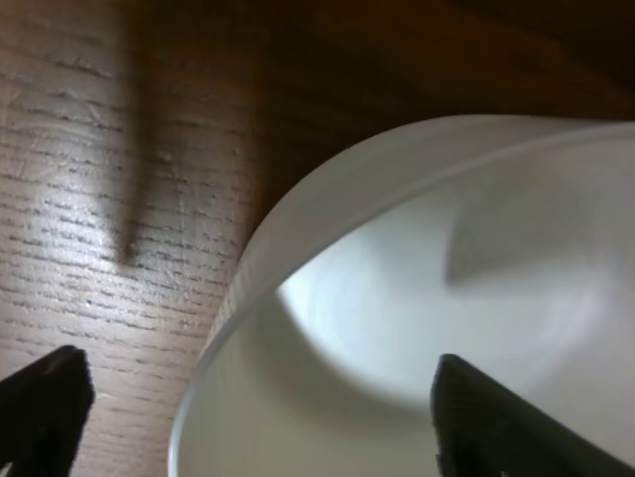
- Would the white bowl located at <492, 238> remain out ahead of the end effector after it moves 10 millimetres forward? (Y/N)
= Y
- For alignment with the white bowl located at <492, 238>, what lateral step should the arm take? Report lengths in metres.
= right: 0.059
